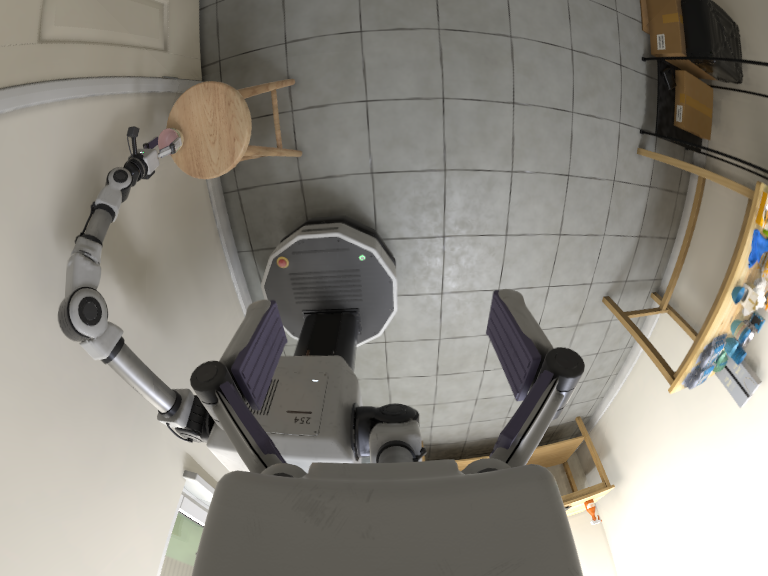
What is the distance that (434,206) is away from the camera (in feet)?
4.098

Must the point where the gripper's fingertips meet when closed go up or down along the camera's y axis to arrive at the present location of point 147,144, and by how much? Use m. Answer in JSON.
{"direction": "up", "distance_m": 0.405}

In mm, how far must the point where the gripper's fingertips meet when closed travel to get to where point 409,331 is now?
1490

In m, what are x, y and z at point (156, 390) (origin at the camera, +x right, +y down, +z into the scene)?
(-0.487, 0.219, 0.494)

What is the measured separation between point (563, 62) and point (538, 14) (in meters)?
0.238

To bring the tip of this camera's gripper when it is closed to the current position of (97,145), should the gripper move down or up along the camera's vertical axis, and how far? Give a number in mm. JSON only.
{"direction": "up", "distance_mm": 390}

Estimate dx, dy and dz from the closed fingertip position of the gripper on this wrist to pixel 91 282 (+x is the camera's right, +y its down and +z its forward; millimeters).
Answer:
(-553, -23, 246)

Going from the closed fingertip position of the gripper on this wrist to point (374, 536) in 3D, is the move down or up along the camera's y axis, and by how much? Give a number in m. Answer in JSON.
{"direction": "down", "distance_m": 0.029}

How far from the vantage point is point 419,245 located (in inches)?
52.95

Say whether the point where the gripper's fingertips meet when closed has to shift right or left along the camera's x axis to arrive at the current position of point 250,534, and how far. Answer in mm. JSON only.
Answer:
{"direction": "left", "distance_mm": 24}

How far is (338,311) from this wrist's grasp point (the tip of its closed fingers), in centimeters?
109.3

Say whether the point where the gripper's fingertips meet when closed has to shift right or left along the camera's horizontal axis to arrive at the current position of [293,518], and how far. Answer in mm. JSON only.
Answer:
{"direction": "left", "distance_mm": 17}

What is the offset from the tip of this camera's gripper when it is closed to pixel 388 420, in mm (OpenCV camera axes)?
(8, 246, 418)

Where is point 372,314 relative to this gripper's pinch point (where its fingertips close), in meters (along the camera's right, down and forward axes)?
(-0.047, 0.095, 1.093)

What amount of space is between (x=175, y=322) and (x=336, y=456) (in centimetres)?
76.1

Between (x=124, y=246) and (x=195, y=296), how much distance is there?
0.406 metres

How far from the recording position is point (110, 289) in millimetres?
582

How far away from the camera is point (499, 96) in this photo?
99.1cm

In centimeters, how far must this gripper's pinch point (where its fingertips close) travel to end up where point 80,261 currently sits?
61.2

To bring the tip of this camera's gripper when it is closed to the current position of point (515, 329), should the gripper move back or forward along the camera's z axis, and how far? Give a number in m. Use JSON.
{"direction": "back", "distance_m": 0.031}
